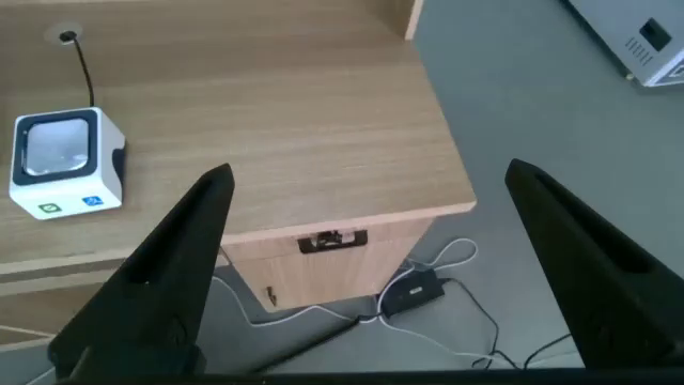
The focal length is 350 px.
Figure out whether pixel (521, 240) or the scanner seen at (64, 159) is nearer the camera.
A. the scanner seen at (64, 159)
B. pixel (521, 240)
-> A
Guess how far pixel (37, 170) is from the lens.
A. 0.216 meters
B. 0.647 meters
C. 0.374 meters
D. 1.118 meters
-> C
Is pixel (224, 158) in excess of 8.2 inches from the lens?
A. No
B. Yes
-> B
